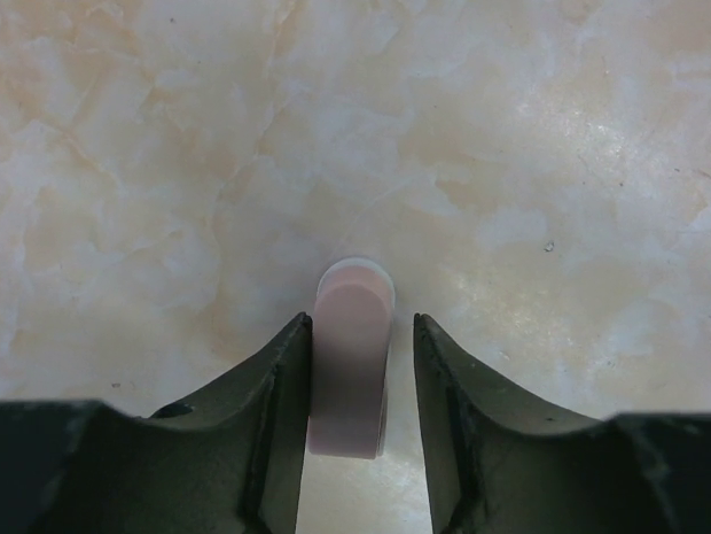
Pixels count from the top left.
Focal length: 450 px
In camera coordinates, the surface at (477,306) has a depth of 161 millimetres.
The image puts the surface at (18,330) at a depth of 174 millimetres.
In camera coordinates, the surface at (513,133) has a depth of 155 millimetres.
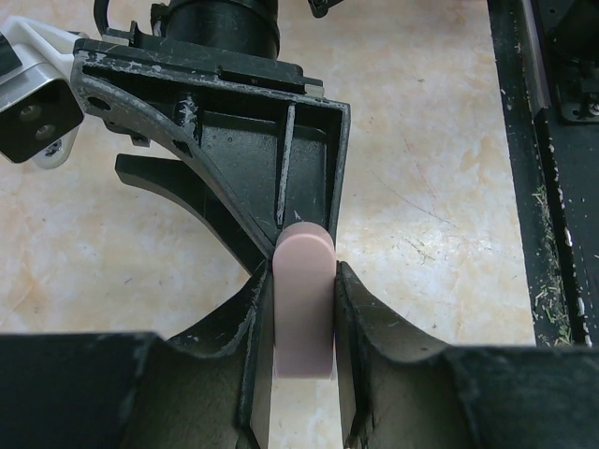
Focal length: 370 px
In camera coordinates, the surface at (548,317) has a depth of 327 millimetres.
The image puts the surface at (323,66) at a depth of 410 millimetres.
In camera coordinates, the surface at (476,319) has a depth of 314 millimetres.
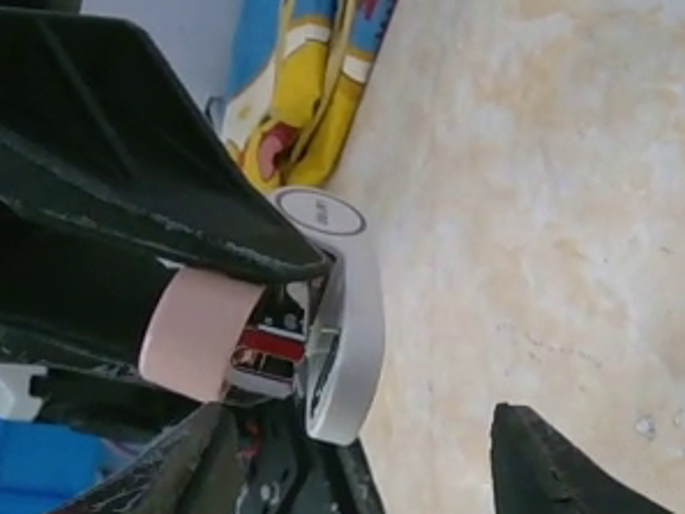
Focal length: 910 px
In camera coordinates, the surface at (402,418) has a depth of 455 millimetres.
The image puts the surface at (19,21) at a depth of 188 millimetres.
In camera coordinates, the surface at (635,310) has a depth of 318 millimetres.
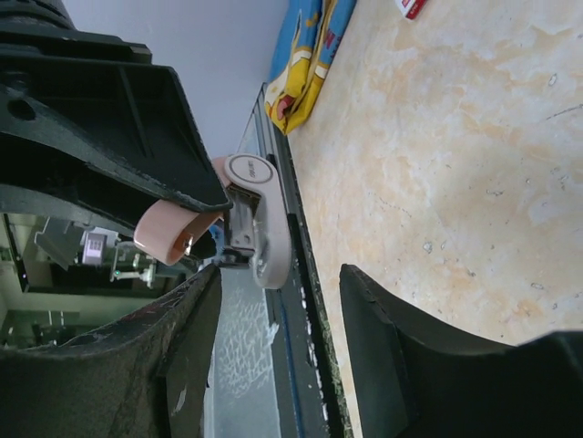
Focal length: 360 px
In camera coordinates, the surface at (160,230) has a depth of 131 millimetres.
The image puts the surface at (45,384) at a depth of 44 millimetres.
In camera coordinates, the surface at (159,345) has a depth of 76 millimetres.
